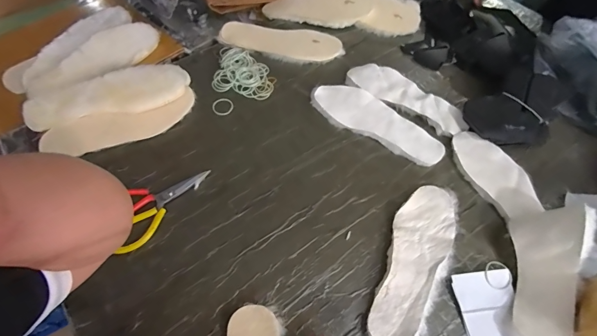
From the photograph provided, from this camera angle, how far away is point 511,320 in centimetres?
45.8

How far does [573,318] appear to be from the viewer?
1.404ft

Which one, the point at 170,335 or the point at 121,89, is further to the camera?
the point at 121,89

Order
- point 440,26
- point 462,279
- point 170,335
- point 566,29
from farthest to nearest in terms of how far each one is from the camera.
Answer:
point 440,26 > point 566,29 > point 462,279 > point 170,335

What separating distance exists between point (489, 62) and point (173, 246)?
0.71 m

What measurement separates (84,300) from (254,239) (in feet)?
0.80

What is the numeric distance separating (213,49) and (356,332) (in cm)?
64.1

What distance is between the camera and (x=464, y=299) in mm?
478

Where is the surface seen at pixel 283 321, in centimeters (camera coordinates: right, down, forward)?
(-2.1, 21.2, 45.3)

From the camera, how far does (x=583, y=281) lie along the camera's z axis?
454 millimetres

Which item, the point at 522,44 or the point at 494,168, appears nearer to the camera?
the point at 494,168

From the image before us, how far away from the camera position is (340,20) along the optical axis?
2.615ft

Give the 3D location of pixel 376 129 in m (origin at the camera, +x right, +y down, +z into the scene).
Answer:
(0.152, -0.074, 0.636)

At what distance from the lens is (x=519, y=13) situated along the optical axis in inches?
34.26

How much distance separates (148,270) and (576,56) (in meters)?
0.94

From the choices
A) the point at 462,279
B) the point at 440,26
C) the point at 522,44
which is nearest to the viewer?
the point at 462,279

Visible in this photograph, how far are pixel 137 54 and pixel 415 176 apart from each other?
63.2 cm

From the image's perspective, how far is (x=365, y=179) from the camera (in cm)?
59.4

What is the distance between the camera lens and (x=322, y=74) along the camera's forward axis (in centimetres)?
73.0

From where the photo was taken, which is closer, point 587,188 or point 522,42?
point 587,188

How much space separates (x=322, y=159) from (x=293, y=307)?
0.865 ft

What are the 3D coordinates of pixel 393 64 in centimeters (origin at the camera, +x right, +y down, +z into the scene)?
(22.0, -24.0, 75.8)

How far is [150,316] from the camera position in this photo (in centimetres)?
44.6
